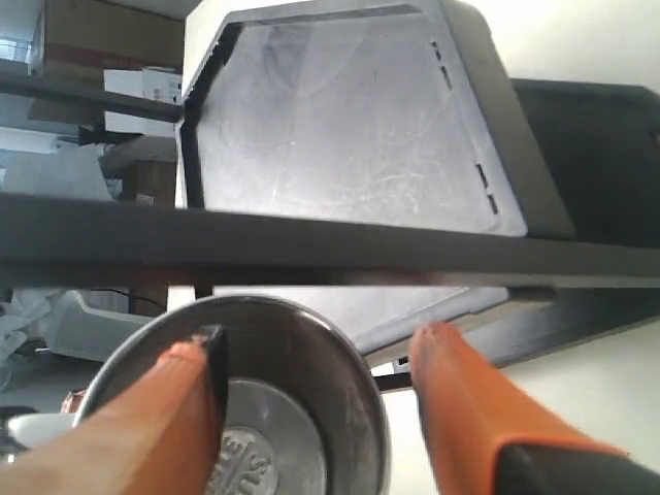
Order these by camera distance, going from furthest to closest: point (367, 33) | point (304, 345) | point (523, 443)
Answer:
point (367, 33) → point (304, 345) → point (523, 443)

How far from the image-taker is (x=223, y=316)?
0.170 metres

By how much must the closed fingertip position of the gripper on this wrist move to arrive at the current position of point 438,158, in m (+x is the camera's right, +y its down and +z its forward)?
(0.041, -0.057, 0.069)

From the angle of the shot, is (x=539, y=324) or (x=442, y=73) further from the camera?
(x=539, y=324)

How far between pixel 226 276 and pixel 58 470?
1.74 inches

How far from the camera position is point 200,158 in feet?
1.376

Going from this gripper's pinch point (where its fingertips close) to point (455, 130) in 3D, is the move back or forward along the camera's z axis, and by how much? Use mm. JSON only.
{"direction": "forward", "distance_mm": 63}

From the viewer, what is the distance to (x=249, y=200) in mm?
330

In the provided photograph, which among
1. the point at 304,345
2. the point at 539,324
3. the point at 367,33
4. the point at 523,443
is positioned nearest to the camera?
the point at 523,443

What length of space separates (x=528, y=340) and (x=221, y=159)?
24.7 cm

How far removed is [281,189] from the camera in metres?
0.294

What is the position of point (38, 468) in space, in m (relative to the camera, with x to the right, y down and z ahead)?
(-0.035, 0.029, 0.062)

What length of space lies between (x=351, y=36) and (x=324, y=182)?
0.234ft

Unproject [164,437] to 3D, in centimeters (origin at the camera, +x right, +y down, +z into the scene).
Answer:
(-2.4, 3.1, 7.5)

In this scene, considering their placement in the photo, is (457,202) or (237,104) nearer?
(457,202)

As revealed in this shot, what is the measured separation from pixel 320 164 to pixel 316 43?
69mm

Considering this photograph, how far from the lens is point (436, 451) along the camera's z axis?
0.105 metres

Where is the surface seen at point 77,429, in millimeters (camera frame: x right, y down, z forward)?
(-36, 29, 73)

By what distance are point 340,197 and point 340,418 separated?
106 millimetres

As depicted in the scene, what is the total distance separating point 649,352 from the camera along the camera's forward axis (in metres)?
0.282

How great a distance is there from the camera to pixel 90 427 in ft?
0.240

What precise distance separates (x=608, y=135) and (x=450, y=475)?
0.247m

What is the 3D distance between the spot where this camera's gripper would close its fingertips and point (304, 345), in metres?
0.053

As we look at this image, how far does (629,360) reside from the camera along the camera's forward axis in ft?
0.955

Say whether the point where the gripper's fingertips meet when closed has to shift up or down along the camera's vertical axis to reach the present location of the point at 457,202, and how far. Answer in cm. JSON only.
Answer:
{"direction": "up", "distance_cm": 4.0}

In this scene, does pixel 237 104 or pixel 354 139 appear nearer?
pixel 354 139

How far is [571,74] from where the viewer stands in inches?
13.04
